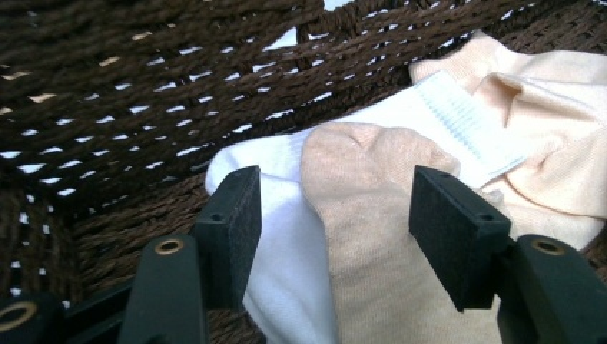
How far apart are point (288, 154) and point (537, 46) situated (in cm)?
18.8

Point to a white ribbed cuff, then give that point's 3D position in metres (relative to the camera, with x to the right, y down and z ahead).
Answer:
(464, 122), at (0.085, -0.026, 0.163)

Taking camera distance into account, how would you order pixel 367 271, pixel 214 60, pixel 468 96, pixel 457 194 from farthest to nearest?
pixel 468 96, pixel 214 60, pixel 367 271, pixel 457 194

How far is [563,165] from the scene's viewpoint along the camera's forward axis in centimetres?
15.2

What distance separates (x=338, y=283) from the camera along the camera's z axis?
0.340ft

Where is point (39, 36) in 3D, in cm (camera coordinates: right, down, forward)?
(-8.2, -4.2, 9.5)

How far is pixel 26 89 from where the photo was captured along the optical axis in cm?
10.5

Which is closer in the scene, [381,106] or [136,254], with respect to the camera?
[136,254]

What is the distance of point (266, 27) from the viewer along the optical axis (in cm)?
13.0

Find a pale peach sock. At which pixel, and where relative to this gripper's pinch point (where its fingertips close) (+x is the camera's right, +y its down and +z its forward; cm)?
(550, 135), offset (11.5, -2.6, 4.3)

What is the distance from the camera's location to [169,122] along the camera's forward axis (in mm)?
143

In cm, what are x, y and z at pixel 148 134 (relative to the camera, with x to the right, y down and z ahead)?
(-7.2, -1.8, 14.2)

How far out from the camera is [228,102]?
149 millimetres

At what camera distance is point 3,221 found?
0.356 feet

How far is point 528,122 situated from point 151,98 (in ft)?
0.601

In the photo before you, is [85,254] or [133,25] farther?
[85,254]

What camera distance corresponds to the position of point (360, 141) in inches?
5.77

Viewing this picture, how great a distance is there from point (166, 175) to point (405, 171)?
123mm

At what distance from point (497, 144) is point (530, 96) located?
0.030m

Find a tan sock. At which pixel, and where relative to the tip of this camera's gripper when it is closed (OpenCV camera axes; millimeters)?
(372, 215), offset (15, 8, -3)

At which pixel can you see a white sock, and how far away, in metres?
(287,237), 0.125 metres
